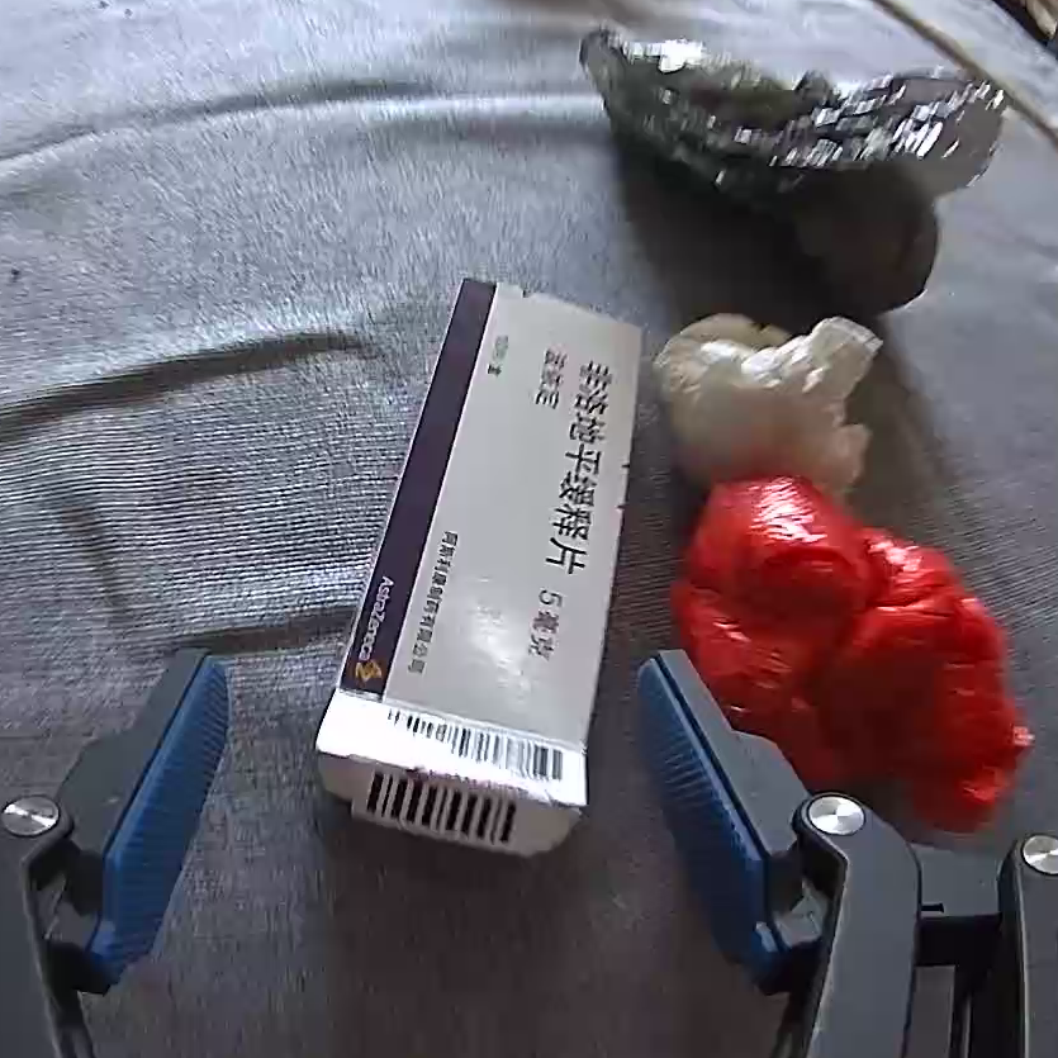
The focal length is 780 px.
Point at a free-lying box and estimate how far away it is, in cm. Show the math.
Position in the image: (490, 569)
Edge pixels: (380, 538), (611, 601)
Apparent span = sqrt((611 - 380)^2 + (601 - 538)^2) = 239 px
Actual span: about 4.4 cm
Distance = focal length * actual span / apparent span = 780 * 4.4 / 239 = 14.4 cm
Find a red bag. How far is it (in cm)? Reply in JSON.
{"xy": [845, 632], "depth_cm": 12.1}
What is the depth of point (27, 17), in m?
0.283
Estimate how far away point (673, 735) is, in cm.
10.1
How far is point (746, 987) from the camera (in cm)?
11.9
